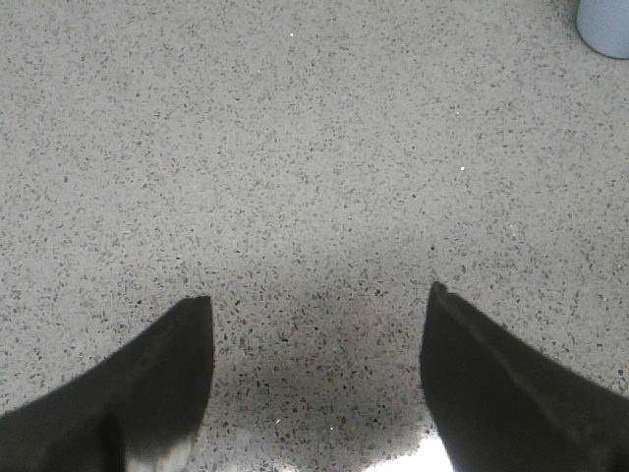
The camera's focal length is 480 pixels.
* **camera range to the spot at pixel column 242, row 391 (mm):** 253
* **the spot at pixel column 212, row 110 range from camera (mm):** 314
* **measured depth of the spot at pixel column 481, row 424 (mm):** 88
